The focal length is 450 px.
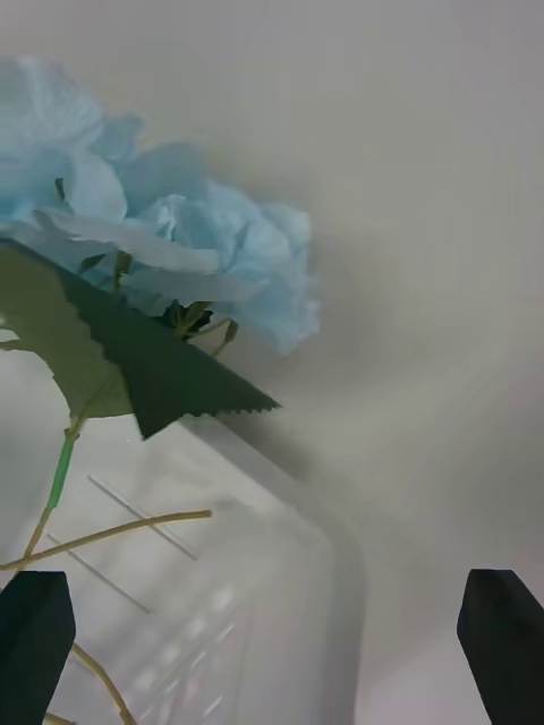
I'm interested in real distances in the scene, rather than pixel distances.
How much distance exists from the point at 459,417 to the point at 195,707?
233 mm

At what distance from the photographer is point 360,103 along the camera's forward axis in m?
0.194

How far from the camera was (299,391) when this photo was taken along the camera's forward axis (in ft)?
0.732

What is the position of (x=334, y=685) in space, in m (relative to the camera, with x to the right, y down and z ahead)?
(0.038, 0.190, 0.257)

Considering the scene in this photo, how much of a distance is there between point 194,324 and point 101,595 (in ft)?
0.563

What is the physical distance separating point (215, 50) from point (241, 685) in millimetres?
338

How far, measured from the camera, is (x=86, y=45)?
20.1 centimetres

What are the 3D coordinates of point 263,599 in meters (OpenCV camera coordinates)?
(-0.003, 0.132, 0.246)

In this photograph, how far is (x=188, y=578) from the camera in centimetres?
24.8

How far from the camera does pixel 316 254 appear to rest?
0.685 ft

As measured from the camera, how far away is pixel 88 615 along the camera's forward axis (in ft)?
0.859

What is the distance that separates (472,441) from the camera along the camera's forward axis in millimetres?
218

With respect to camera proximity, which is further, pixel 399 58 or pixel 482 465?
pixel 482 465

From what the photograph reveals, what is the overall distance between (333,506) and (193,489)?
75 millimetres

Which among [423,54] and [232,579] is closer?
[423,54]

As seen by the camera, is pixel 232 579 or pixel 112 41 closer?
pixel 112 41

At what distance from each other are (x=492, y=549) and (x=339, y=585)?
83 mm

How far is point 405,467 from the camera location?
0.225 m

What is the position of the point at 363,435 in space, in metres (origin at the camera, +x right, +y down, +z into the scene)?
(0.047, 0.037, 0.224)

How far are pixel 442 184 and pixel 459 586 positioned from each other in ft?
0.671

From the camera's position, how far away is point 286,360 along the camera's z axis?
0.221 m
